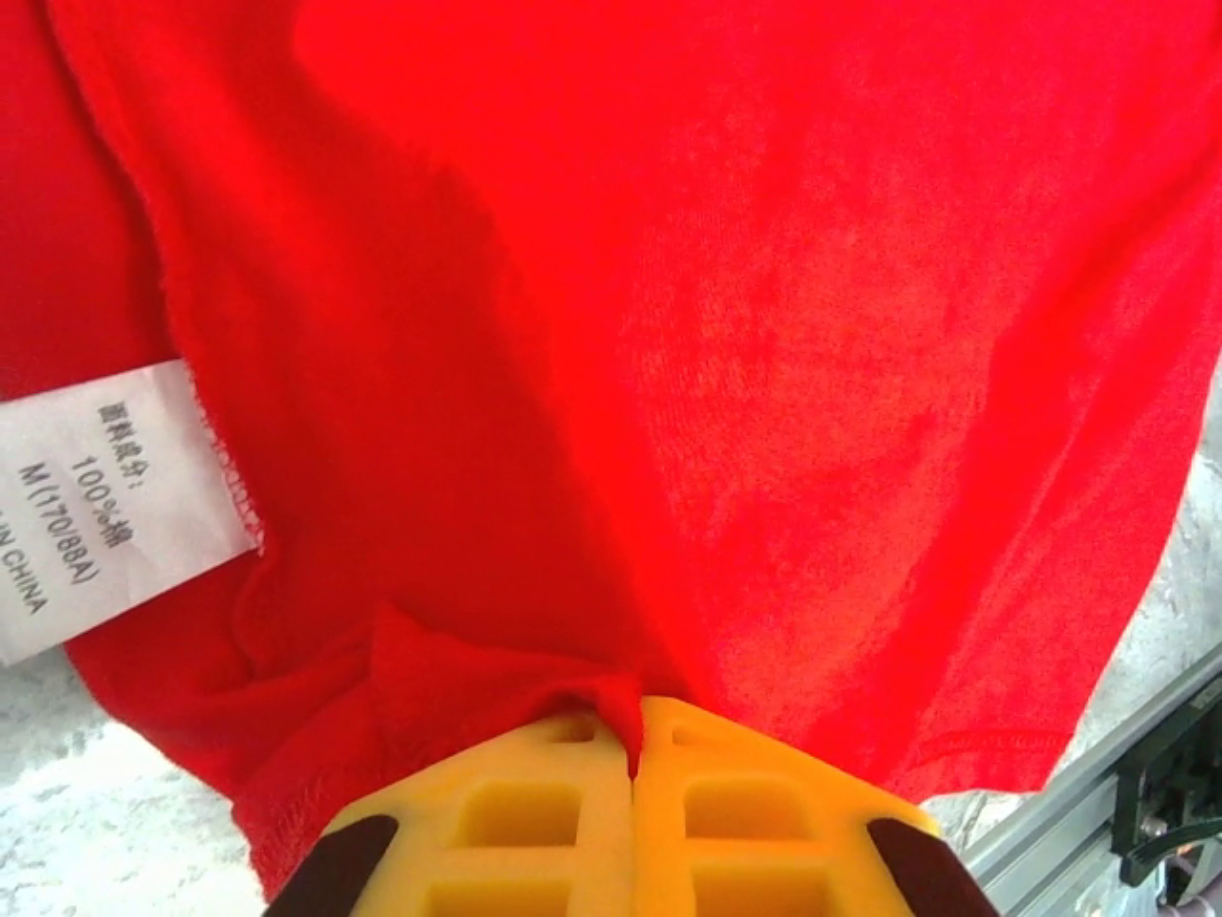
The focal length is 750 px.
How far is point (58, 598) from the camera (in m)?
0.096
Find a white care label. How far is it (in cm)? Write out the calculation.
Location: (105, 501)
Endpoints: (37, 397), (135, 606)
Span in the image = √((135 - 37)² + (606 - 397)²) = 231 px
Real span ≈ 3.0 cm
Distance from the camera = focal length × real span / span in the image = 750 × 3.0 / 231 = 9.7 cm
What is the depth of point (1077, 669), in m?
0.279
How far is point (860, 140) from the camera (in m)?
0.185
